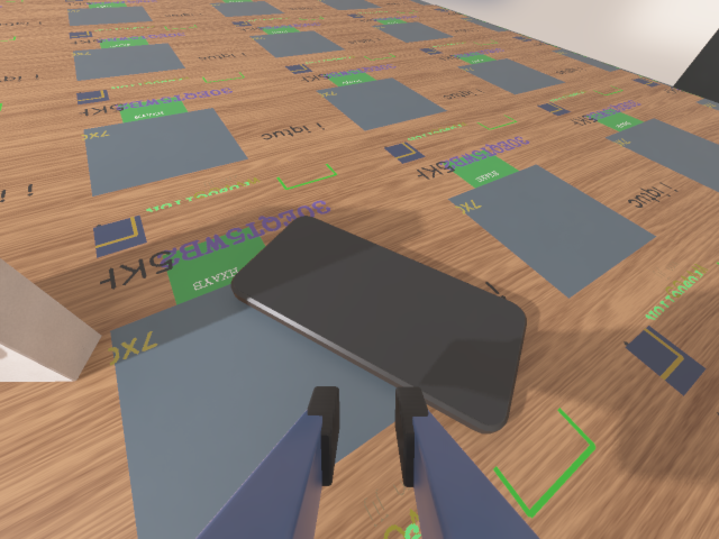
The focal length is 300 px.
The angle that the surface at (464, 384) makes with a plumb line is 90 deg.
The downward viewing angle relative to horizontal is 51 deg.
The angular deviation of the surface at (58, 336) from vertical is 0 deg.
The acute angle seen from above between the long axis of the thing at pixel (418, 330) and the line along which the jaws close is 28 deg.
